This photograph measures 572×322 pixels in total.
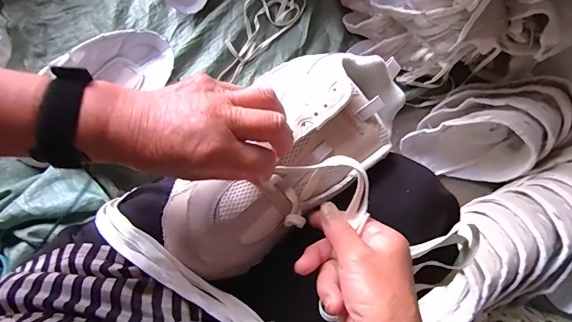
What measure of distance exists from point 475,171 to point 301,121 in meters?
0.576

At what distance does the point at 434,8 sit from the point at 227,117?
0.476 metres

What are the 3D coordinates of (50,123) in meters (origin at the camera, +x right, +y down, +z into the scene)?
(-0.152, -0.024, 0.242)

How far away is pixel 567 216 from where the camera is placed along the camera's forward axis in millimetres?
595

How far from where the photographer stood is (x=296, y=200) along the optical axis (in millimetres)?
331

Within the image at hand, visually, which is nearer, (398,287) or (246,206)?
(398,287)

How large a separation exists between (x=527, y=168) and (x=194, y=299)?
2.067 ft

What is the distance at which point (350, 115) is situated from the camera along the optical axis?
0.330 m

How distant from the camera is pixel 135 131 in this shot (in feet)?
0.841

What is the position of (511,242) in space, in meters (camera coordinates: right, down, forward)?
(0.354, 0.128, 0.590)

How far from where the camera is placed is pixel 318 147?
328 mm

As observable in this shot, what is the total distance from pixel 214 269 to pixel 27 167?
0.534m

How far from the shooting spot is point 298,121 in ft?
1.046

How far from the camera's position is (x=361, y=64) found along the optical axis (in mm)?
358

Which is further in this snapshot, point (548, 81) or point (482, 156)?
point (482, 156)

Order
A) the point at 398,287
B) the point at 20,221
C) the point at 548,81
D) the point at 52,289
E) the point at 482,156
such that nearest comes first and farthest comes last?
the point at 398,287
the point at 52,289
the point at 20,221
the point at 548,81
the point at 482,156

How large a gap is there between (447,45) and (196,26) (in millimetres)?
511

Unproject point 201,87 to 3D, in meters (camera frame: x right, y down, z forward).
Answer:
(-0.059, -0.052, 0.265)

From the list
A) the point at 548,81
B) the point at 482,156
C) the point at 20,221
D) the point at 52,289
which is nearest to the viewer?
the point at 52,289

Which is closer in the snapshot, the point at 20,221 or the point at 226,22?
the point at 20,221

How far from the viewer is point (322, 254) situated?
31.0 centimetres

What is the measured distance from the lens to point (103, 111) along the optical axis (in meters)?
0.254

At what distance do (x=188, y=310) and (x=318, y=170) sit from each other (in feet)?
0.548
